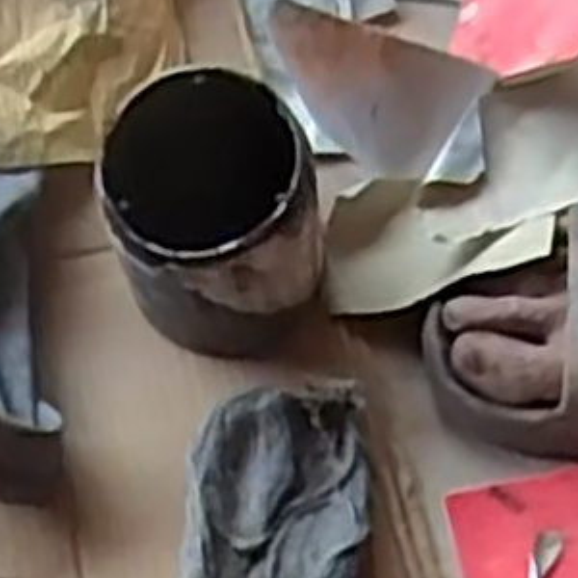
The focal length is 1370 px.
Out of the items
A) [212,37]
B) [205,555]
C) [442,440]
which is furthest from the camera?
[212,37]

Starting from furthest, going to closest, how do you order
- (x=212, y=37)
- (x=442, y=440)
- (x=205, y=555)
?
(x=212, y=37) → (x=442, y=440) → (x=205, y=555)

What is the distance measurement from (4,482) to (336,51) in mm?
240

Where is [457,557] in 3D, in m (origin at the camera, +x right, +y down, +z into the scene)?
(0.071, 0.113, 0.587)

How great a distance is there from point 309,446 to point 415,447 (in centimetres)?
5.0

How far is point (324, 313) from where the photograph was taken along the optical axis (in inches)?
24.56

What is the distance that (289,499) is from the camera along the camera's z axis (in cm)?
58.5

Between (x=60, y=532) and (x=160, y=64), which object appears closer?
(x=60, y=532)

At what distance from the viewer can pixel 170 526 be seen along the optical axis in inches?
23.93

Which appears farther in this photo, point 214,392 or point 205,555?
point 214,392

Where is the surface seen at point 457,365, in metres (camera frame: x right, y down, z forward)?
(0.073, 0.033, 0.595)

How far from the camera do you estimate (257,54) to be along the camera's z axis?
0.673 m

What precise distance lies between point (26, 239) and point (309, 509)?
0.182 meters

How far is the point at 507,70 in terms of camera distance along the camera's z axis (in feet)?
2.064

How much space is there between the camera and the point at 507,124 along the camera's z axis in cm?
63.4

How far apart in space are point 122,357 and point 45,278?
5.3cm

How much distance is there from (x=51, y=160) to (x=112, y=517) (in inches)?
6.55

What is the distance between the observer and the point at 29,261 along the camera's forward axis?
63.7cm

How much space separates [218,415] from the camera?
1.934ft

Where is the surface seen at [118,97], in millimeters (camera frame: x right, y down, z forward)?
(-83, -94, 664)

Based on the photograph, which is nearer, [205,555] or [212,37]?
[205,555]

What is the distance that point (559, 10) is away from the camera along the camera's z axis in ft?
2.030

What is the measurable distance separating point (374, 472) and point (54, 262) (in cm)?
17.8
